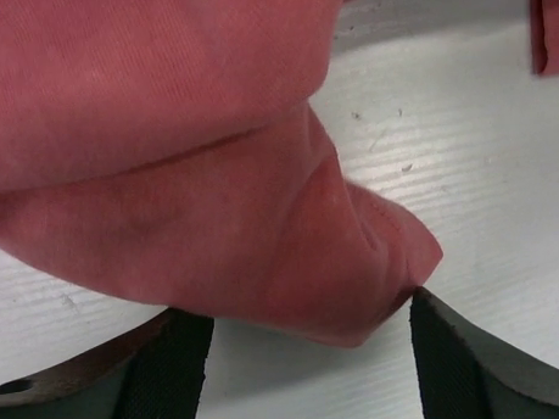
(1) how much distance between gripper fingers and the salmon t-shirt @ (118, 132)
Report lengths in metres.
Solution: 0.085 metres
